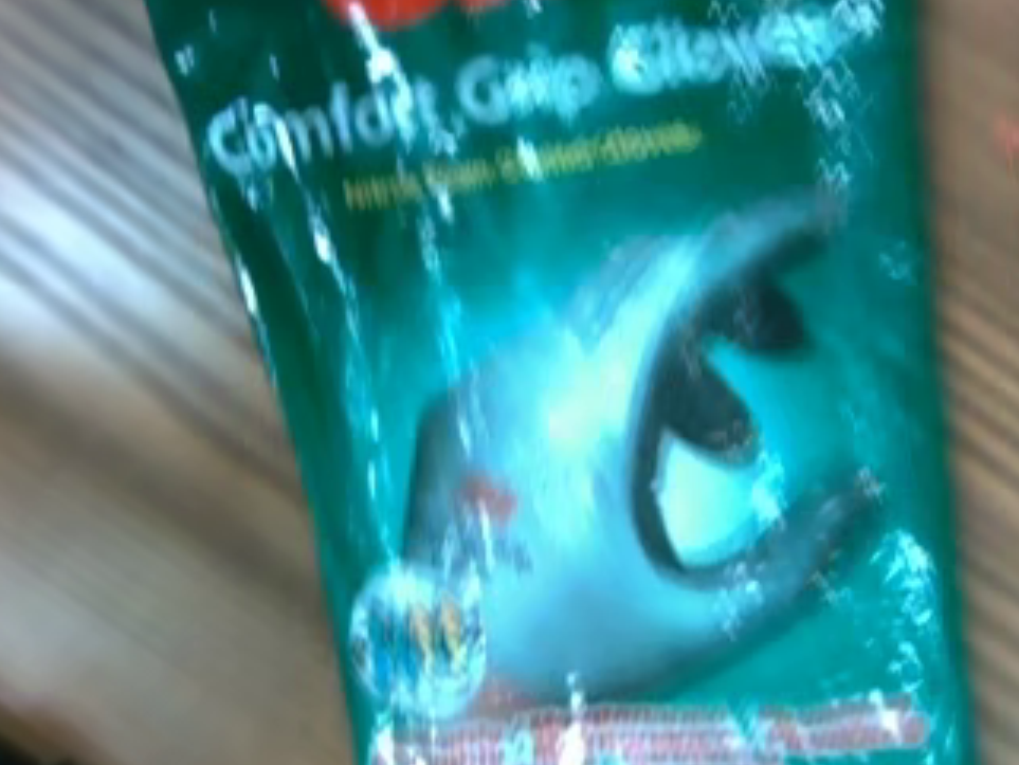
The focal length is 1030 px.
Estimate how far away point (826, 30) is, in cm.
17.2
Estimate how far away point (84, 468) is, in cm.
24.1
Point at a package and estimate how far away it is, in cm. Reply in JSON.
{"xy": [547, 87], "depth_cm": 17.7}
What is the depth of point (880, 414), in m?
0.19
